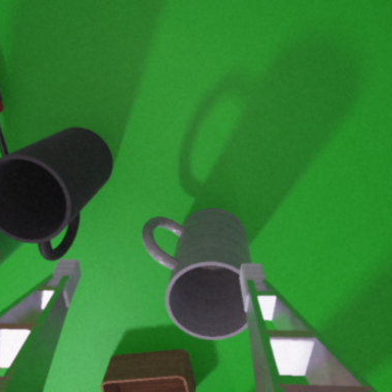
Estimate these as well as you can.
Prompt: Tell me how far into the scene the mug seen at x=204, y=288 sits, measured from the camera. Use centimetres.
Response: 34.9

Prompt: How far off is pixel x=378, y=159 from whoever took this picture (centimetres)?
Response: 33.7

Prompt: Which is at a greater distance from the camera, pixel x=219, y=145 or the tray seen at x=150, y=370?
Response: tray seen at x=150, y=370

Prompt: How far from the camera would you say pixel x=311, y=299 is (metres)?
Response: 0.394

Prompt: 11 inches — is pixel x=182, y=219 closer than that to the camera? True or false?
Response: False

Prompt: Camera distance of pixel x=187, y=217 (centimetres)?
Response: 36.6

